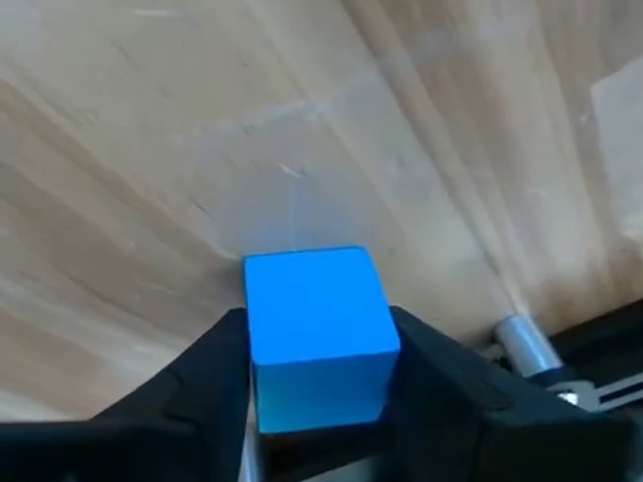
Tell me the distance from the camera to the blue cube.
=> Somewhere near 91 mm.
